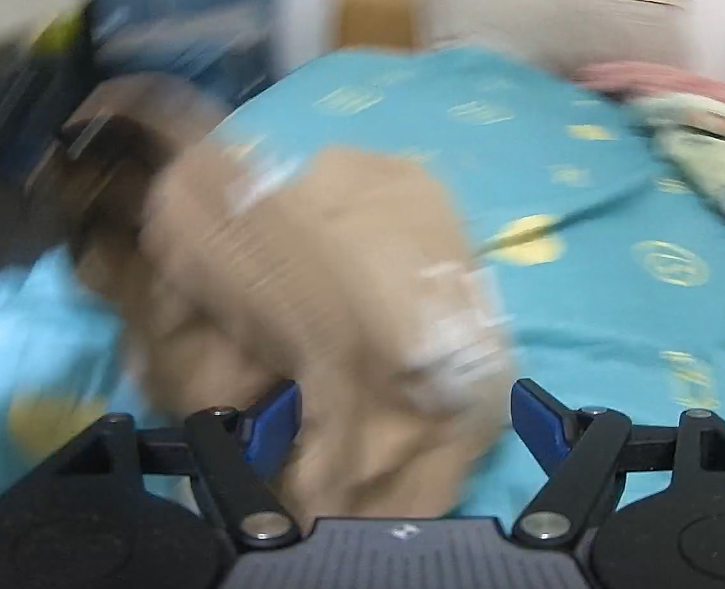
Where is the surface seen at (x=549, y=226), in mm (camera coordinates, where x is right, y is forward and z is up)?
(176, 425, 64)

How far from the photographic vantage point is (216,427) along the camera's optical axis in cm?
8.9

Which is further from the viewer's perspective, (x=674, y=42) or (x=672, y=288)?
(x=674, y=42)

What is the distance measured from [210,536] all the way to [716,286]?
0.53 metres

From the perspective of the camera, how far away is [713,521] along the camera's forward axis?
0.05 metres

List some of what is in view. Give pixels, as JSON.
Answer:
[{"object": "tan garment", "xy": [336, 288]}]

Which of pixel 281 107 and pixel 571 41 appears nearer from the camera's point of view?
pixel 281 107

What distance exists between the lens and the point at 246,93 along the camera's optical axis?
1.03 m

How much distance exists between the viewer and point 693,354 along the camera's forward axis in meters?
0.34

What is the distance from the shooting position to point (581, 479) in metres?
0.07

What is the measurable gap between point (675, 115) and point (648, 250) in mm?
339

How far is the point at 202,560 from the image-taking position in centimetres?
5.0

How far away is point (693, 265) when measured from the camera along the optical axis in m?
0.44

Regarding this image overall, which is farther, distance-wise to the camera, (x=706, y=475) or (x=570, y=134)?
(x=570, y=134)

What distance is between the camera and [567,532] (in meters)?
0.05

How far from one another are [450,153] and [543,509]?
0.55 meters

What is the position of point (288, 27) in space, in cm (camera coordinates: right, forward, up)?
(-22.9, 121.6, 76.3)

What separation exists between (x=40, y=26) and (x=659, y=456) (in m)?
0.85
